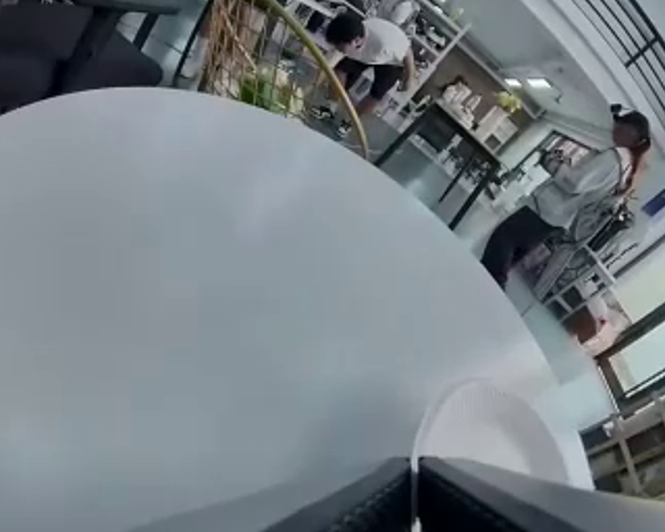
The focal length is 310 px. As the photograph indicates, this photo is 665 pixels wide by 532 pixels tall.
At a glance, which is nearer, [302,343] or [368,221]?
[302,343]

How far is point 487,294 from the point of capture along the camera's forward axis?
1.014ft

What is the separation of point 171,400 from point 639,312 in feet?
14.03

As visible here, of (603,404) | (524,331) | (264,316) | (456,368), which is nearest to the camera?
(264,316)

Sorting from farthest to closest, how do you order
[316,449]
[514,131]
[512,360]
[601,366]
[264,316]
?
1. [514,131]
2. [601,366]
3. [512,360]
4. [264,316]
5. [316,449]

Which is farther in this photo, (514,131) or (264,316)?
(514,131)

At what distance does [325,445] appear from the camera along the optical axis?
12.3cm

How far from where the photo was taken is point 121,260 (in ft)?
0.42

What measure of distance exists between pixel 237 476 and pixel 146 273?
91 mm

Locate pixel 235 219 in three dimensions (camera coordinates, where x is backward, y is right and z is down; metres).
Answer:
(-0.183, -0.055, -0.027)

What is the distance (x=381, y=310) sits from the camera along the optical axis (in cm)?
19.9

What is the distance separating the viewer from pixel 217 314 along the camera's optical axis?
0.460 feet

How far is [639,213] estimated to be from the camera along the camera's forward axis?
2.83m

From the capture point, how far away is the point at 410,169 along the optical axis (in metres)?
3.04

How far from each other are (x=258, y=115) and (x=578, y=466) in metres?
0.44

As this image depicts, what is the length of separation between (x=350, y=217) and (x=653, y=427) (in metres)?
2.05

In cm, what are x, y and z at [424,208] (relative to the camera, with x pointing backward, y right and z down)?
(-35.6, 10.6, -6.9)

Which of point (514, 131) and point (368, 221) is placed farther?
point (514, 131)

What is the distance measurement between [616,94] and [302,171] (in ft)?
15.64

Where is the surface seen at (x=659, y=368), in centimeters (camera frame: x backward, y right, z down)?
(-201.2, 331.1, 99.5)

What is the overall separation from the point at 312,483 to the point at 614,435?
6.882 ft

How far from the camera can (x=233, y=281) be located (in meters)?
0.16

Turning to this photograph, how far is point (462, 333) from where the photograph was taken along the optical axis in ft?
0.77
